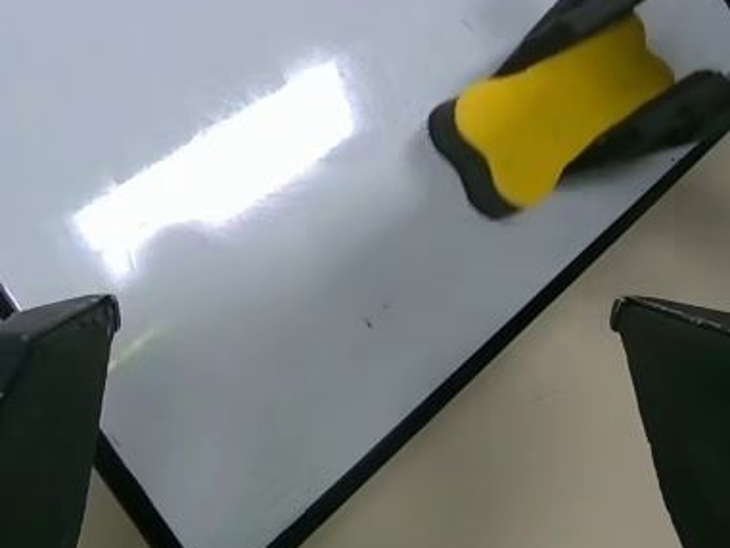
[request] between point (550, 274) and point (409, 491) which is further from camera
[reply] point (550, 274)
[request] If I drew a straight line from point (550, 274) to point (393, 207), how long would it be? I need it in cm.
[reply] approx. 5.1 cm
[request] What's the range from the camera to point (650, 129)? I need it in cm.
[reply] approx. 19.8 cm
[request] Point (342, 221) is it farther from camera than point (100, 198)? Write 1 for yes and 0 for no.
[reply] 1
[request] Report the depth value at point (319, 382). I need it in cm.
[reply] approx. 17.5 cm
